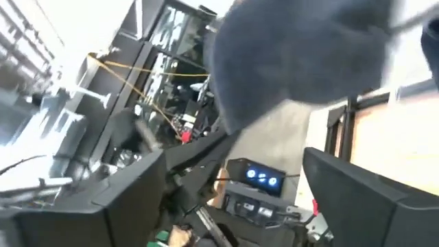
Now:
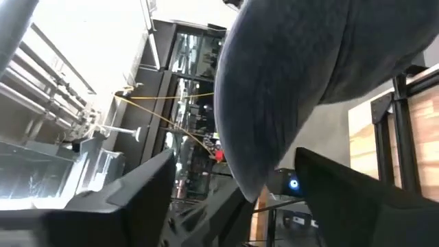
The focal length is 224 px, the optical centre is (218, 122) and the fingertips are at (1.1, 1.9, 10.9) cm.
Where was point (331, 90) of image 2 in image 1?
[303, 90]
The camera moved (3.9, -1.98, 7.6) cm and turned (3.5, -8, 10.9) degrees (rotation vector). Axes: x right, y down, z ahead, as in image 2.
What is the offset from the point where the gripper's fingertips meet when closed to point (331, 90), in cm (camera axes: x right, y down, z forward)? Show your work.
In image 1: (303, 90)
Lens distortion: small, but the shift is too small to rely on once the turn is undone
Depth by eye ≈ 9.7 cm
Right of the camera = (x - centre x) × depth / focal length = (331 - 218) × 9.7 / 224 = 4.9 cm
Down from the camera = (y - centre y) × depth / focal length = (90 - 122) × 9.7 / 224 = -1.4 cm
From the fingertips = (right, down, depth) - fingertips = (4.9, -1.4, 9.7) - (1.1, 1.9, 10.9) = (3.8, -3.3, -1.2) cm
Between the fingers? no
